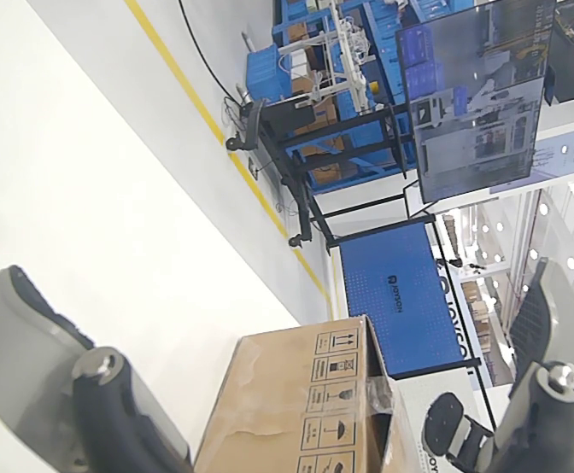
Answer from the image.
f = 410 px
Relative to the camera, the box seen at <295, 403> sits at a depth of 15 in.
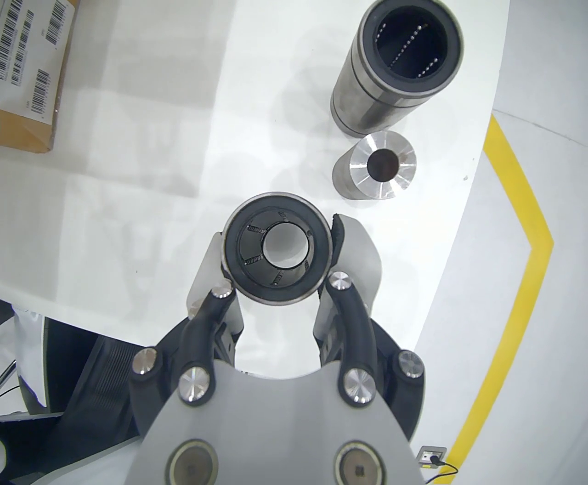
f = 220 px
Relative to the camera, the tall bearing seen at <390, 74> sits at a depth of 4 in.
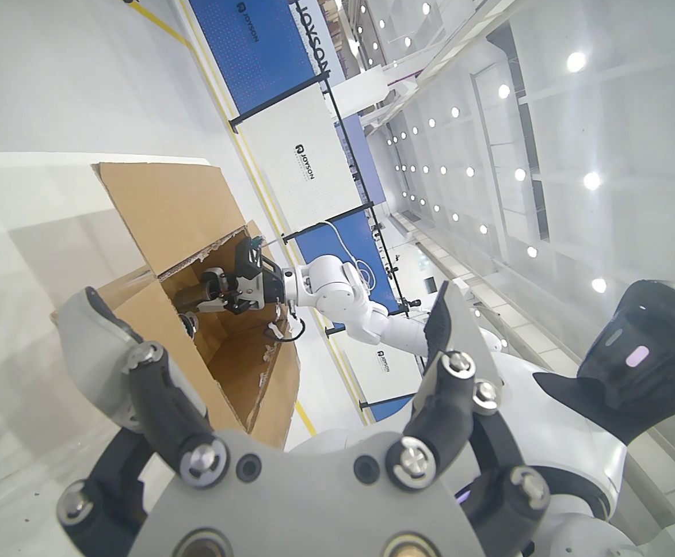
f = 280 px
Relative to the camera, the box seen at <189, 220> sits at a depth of 13 in.
